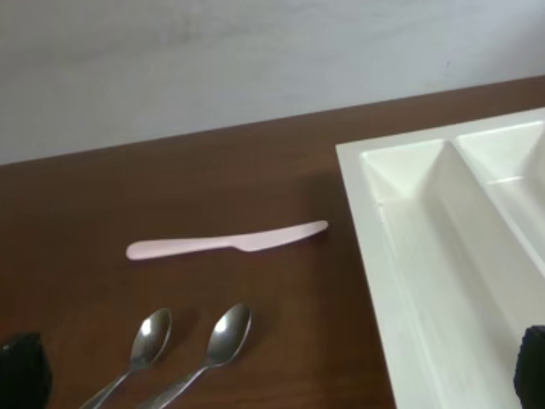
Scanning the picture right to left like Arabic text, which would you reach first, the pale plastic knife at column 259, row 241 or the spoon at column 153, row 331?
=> the pale plastic knife
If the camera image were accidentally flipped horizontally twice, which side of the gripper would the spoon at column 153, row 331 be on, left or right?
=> left
